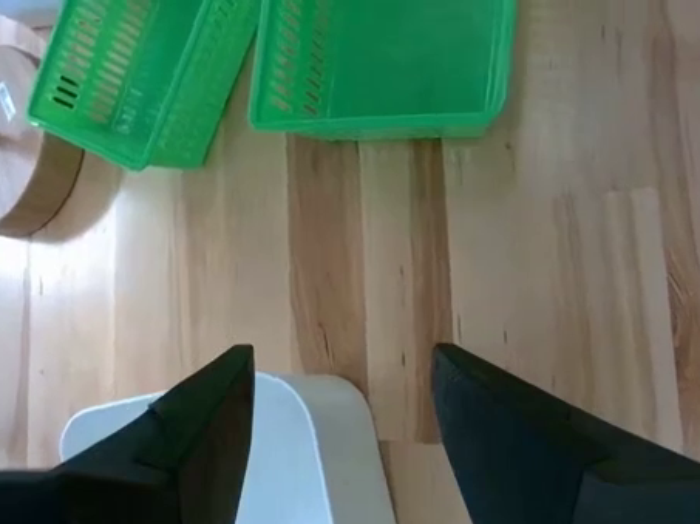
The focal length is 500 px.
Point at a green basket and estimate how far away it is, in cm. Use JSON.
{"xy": [142, 59], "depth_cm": 34.7}
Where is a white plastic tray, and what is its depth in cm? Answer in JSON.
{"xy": [302, 512], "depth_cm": 27.3}
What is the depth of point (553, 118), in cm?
23.3
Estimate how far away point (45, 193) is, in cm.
35.9
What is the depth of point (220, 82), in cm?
29.6
